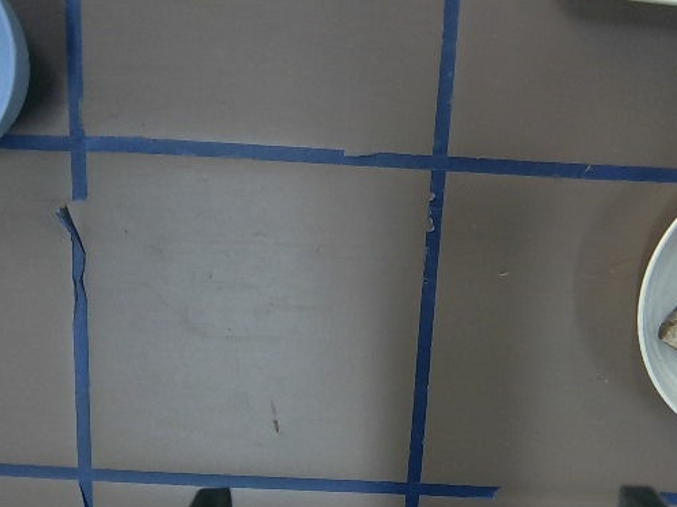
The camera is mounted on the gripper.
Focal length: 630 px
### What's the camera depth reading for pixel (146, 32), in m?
0.419 m

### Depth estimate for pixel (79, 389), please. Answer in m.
0.457 m

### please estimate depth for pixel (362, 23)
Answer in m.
0.414 m

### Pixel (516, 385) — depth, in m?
0.448 m

